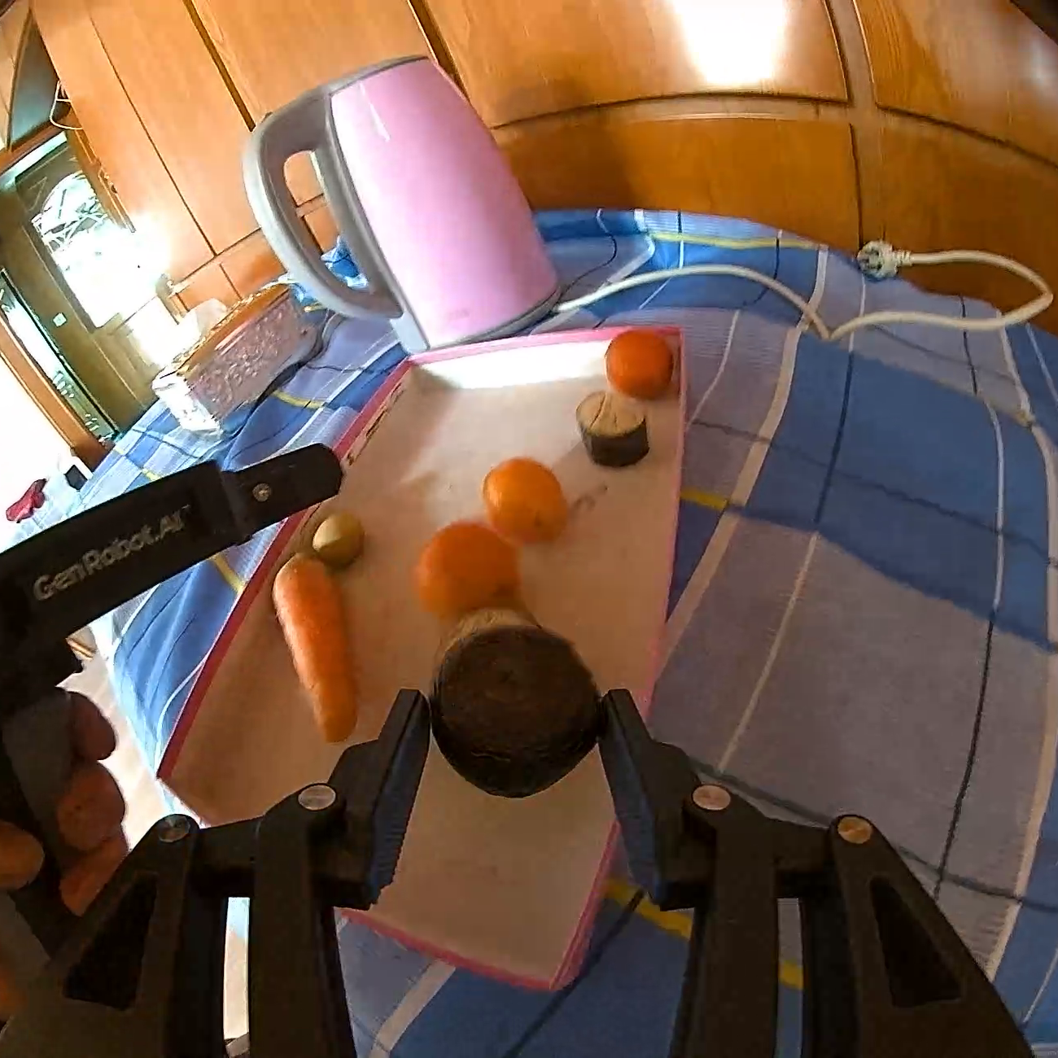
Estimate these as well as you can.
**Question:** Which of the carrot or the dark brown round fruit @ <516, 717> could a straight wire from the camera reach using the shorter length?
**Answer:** the dark brown round fruit

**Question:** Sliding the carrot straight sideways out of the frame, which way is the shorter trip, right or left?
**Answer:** left

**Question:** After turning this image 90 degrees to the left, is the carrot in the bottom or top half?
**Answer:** bottom

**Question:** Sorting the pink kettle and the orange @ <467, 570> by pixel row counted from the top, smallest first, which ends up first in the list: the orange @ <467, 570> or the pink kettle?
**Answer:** the pink kettle

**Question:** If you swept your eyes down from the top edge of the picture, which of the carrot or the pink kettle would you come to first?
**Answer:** the pink kettle

